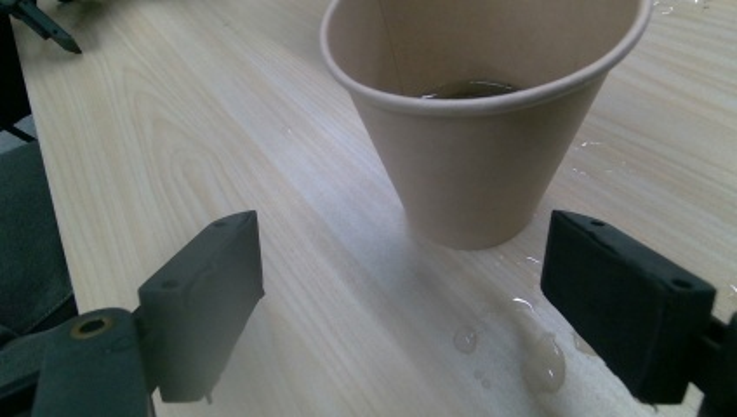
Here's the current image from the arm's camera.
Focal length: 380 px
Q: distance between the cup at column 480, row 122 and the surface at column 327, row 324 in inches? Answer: 3.7
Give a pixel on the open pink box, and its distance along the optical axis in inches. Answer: not in this picture
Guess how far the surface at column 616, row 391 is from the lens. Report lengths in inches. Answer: 4.3
